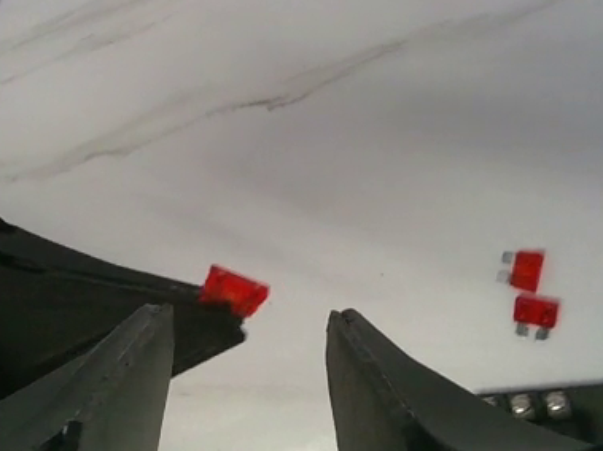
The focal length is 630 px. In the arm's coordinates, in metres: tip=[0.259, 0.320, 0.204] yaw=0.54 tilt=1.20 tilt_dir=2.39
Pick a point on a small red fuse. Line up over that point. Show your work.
Small red fuse: pixel (226, 288)
Where the gripper would land: (480, 355)
Error right in the image: about -0.025 m
Error up in the image: about 0.014 m
Image right, in the arm's axes = (cos(yaw), sin(yaw)) = (cos(0.54), sin(0.54)) = (0.858, 0.514)
Image up, in the arm's axes = (-sin(yaw), cos(yaw)) = (-0.514, 0.858)
Move = error right * image right + error up * image up = -0.025 * (0.858, 0.514) + 0.014 * (-0.514, 0.858) = (-0.029, -0.001) m
Target = tip + move = (0.259, 0.320) + (-0.029, -0.001) = (0.230, 0.319) m
Length of the move = sqrt((-0.029)^2 + (-0.001)^2) = 0.029 m
Already lined up (within 0.02 m)? 0.029 >= 0.02, so no
